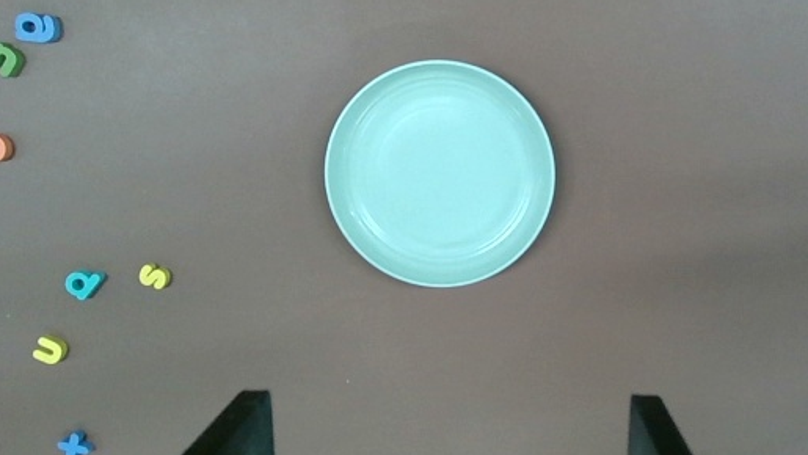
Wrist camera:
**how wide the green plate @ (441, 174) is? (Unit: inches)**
about 7.9 inches

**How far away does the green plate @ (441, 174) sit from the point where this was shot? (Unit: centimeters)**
about 54.6 centimeters

